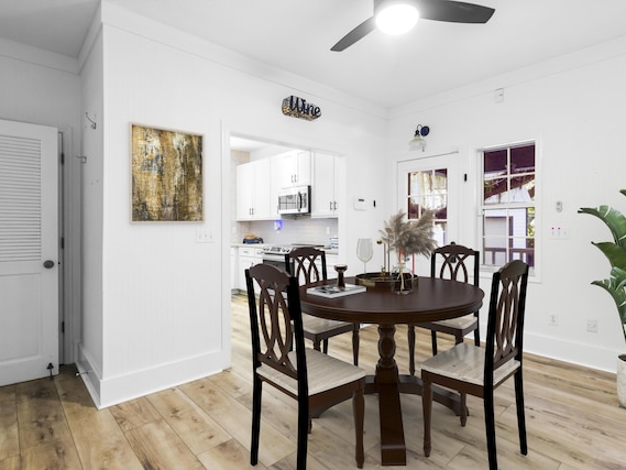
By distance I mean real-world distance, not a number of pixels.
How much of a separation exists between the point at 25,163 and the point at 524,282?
142 inches

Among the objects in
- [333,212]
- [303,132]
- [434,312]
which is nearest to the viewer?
[434,312]

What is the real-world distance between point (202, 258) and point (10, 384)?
5.63 ft

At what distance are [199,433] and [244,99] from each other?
2599mm

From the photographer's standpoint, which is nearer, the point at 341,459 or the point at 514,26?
the point at 341,459

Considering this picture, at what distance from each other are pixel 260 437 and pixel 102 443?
0.87 m

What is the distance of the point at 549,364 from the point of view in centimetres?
323

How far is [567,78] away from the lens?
3.29 meters

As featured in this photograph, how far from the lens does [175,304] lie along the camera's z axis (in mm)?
2934

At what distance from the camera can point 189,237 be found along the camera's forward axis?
3.01m

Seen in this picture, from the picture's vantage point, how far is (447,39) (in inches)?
117

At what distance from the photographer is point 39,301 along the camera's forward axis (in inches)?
122

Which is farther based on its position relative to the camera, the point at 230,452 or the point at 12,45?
the point at 12,45

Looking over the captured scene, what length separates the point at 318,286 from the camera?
8.01ft

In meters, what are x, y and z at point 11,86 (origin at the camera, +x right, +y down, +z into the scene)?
(-2.36, -1.16, 3.02)

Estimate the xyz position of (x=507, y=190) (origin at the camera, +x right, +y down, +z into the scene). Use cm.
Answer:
(201, -45, 385)

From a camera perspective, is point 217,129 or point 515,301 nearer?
point 515,301

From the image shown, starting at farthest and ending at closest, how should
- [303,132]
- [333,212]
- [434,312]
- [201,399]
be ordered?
1. [333,212]
2. [303,132]
3. [201,399]
4. [434,312]

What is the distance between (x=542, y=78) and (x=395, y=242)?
246 cm

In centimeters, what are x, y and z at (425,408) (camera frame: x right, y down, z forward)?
(58, 90, 195)

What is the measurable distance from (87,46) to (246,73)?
1.21 m

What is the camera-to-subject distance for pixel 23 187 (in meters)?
3.02

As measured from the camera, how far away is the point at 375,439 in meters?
2.14
